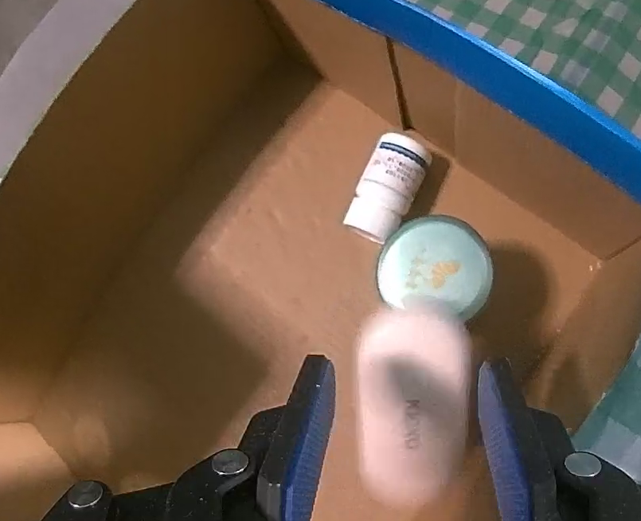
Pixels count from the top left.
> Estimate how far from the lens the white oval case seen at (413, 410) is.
about 15.7 centimeters
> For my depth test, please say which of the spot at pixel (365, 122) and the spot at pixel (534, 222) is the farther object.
the spot at pixel (365, 122)
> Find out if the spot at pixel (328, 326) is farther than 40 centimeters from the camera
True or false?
false
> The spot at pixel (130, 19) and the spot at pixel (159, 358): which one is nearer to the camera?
the spot at pixel (130, 19)
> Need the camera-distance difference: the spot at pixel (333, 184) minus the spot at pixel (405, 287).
about 8.3 centimeters
